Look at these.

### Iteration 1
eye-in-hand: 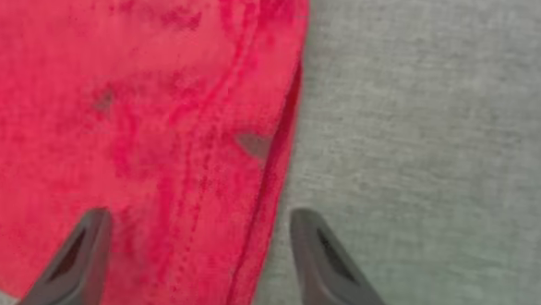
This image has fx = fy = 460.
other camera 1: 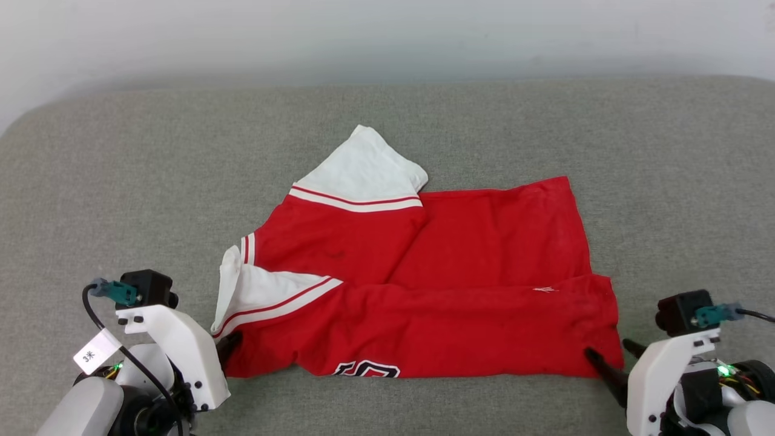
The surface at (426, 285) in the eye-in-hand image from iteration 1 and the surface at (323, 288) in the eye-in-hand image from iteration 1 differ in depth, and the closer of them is the surface at (323, 288) in the eye-in-hand image from iteration 1.

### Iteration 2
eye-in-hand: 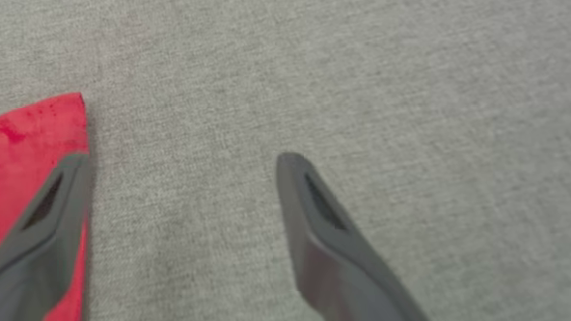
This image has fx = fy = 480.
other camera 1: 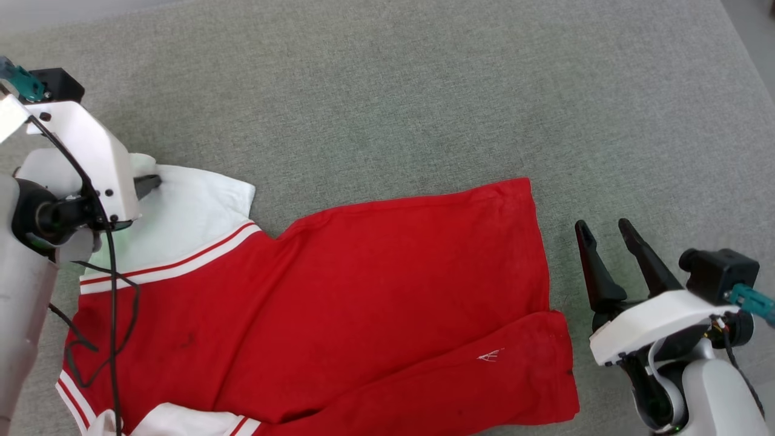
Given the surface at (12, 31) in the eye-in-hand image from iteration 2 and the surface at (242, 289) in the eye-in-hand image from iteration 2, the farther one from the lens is the surface at (12, 31) in the eye-in-hand image from iteration 2.
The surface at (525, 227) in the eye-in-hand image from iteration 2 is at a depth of 152 mm.
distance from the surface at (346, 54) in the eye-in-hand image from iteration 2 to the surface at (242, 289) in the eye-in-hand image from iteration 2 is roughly 98 mm
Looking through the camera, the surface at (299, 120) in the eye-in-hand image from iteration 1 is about 118 mm away.
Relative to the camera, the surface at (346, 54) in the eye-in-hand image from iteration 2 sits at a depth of 185 mm.
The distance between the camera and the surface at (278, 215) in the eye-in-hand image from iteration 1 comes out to 115 mm.
